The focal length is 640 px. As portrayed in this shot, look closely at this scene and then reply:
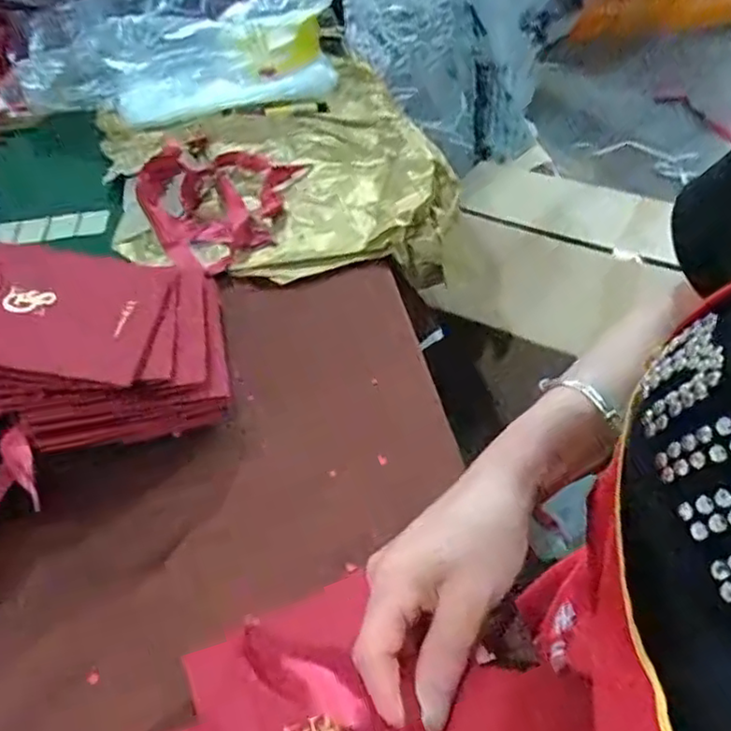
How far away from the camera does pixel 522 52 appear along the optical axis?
4.692ft

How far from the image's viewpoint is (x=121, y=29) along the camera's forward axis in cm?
75.7

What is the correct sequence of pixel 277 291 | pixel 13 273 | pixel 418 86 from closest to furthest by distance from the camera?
1. pixel 13 273
2. pixel 277 291
3. pixel 418 86

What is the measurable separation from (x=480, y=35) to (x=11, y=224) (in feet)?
3.717

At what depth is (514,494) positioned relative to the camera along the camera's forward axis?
0.989 ft

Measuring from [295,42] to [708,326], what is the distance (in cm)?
70.7

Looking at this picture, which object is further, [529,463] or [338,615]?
[338,615]

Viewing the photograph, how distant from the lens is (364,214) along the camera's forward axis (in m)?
0.643

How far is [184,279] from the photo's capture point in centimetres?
53.5

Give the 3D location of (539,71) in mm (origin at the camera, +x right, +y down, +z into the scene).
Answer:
(423, -714, 1560)

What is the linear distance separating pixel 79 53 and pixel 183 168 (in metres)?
0.232

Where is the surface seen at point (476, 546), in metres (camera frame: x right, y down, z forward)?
(0.049, 0.081, 0.287)

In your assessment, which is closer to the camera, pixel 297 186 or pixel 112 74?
pixel 297 186

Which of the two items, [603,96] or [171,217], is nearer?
[171,217]

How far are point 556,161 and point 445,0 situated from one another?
3.637 ft

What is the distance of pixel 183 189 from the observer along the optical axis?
664 mm

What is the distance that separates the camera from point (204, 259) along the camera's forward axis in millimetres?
598

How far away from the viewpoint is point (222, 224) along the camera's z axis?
2.047 feet

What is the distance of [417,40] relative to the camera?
2.229 m

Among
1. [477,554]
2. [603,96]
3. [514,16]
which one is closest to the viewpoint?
[477,554]

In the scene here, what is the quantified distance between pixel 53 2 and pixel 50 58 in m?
0.161

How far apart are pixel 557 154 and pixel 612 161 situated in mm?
175

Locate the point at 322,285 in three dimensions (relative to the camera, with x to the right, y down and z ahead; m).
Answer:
(-0.039, -0.072, 0.582)
